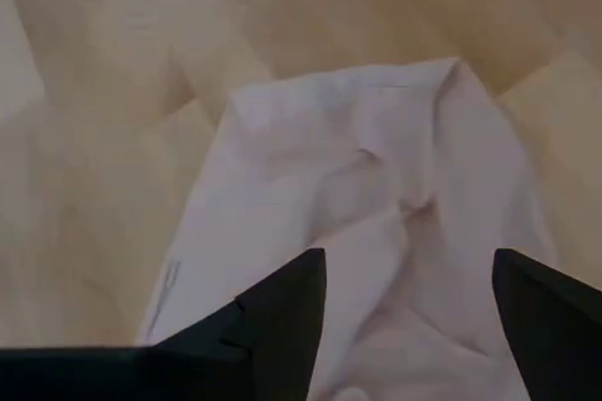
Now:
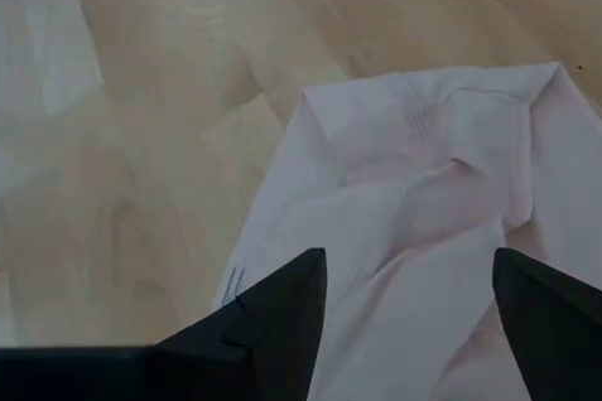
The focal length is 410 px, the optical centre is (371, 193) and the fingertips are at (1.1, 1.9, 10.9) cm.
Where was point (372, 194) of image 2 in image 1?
[291, 187]
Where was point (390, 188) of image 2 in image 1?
[306, 180]
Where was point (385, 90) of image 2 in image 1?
[303, 89]
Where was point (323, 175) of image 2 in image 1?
[248, 172]
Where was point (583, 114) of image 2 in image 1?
[481, 103]
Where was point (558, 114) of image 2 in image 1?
[457, 104]
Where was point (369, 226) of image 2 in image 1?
[287, 216]
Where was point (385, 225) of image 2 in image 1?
[303, 214]
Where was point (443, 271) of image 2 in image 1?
[353, 253]
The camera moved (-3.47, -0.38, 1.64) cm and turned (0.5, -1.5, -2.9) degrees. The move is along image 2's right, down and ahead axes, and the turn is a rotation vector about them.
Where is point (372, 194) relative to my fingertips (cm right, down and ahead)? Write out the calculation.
In image 1: (291, 187)
Lens distortion: small
With the camera's turn undone = (291, 187) rotated by (-0.5, 1.5, 2.9) degrees = (302, 187)
Disparity in x = 302 - 372 = -70 px
Pixels from centre = 302 - 371 = -69 px
Depth = (focal length * move right - pixels from centre * move ahead) / disparity = (410 * (-3.47) - (-69) * 1.64) / (-70) = (-1422.7 - (-113.16)) / (-70) = -1309.54 / (-70) = 18.7 cm
Right of the camera = (x - centre x) * depth / focal length = (372 - 371) * 18.7 / 410 = 0.0 cm
Down from the camera = (y - centre y) * depth / focal length = (194 - 193) * 18.7 / 410 = 0.0 cm
From the fingertips = (right, down, depth) - fingertips = (0.0, 0.0, 18.7) - (1.1, 1.9, 10.9) = (-1.1, -1.9, 7.8) cm
If I closed now, would that point be between the fingertips? no
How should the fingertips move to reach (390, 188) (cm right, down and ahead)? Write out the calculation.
In image 1: (306, 180)
Lens distortion: small
With the camera's turn undone = (306, 180) rotated by (-0.5, 1.5, 2.9) degrees = (318, 181)
Disparity in x = 318 - 390 = -72 px
Pixels from centre = 318 - 371 = -53 px
Depth = (focal length * move right - pixels from centre * move ahead) / disparity = (410 * (-3.47) - (-53) * 1.64) / (-72) = (-1422.7 - (-86.92)) / (-72) = -1335.78 / (-72) = 18.6 cm
Right of the camera = (x - centre x) * depth / focal length = (390 - 371) * 18.6 / 410 = 0.9 cm
Down from the camera = (y - centre y) * depth / focal length = (188 - 193) * 18.6 / 410 = -0.2 cm
From the fingertips = (right, down, depth) - fingertips = (0.9, -0.2, 18.6) - (1.1, 1.9, 10.9) = (-0.2, -2.1, 7.7) cm
If I closed now, would that point be between the fingertips? no
